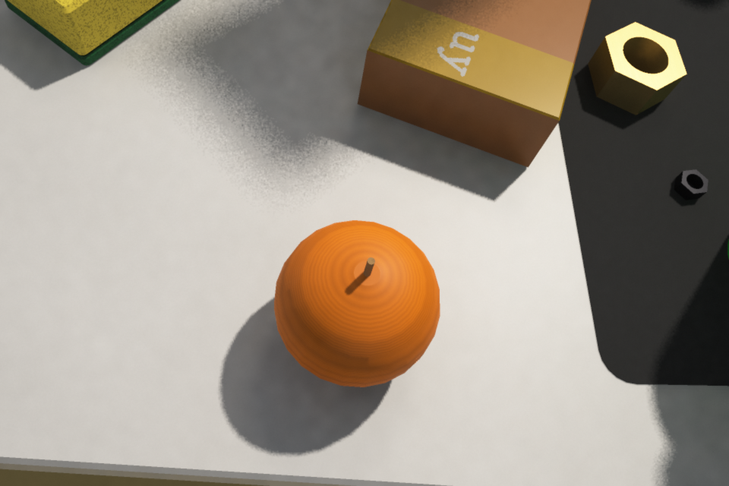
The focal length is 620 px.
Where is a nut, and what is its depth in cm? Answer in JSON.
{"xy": [695, 181], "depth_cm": 30.7}
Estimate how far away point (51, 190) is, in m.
0.266
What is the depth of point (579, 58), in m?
0.337
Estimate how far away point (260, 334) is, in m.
0.250
